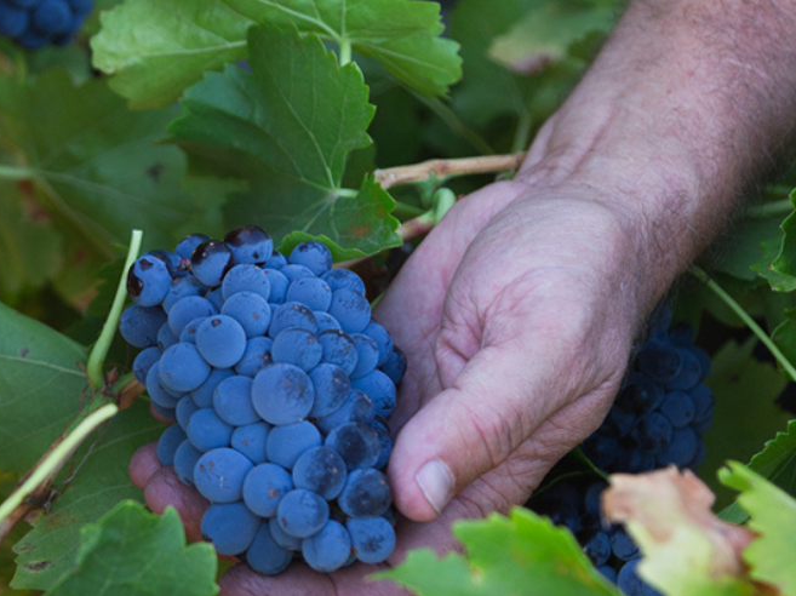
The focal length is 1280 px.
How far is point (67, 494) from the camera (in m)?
0.429
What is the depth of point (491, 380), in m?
0.388
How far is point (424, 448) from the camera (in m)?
0.374
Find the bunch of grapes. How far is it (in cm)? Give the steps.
Location: (269, 395)
Edges: (200, 236), (342, 566)
Span in pixels = √((342 - 200)² + (566 - 236)²) = 359 px
True span ≈ 10.7 cm
Distance = focal length × true span / span in pixels = 1280 × 10.7 / 359 = 38.2 cm
